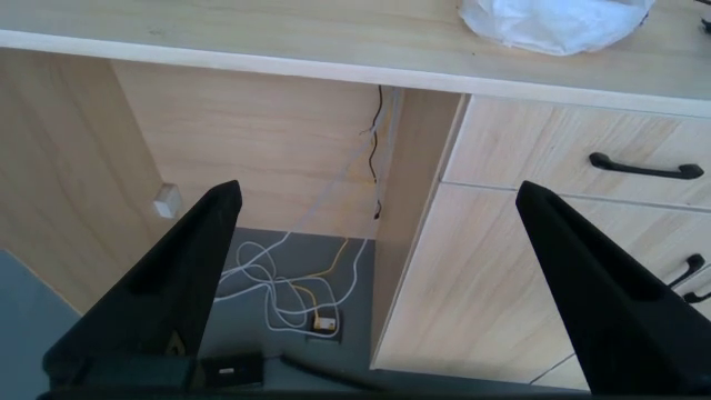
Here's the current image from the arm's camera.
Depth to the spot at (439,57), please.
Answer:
about 39.8 cm
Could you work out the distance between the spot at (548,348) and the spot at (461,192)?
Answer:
about 59.3 cm
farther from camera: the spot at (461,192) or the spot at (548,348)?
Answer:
the spot at (548,348)
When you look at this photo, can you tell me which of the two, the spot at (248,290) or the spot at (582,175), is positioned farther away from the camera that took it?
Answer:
the spot at (248,290)
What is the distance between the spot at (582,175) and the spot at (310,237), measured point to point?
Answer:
about 103.1 cm
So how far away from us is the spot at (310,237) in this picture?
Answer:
about 137.8 cm
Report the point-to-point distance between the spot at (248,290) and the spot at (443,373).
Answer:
about 66.0 cm
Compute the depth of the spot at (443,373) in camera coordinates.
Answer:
about 105.6 cm
